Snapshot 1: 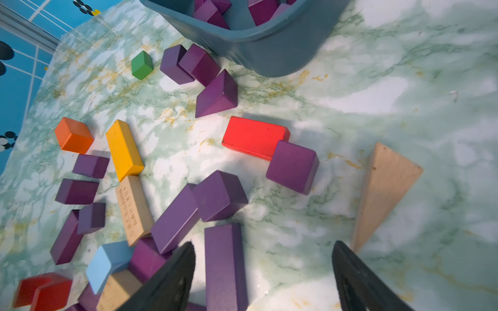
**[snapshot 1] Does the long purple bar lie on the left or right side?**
left

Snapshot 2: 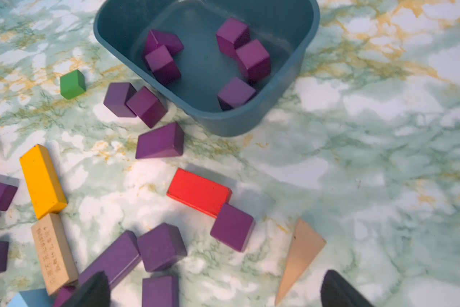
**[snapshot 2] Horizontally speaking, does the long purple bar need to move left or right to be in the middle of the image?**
right

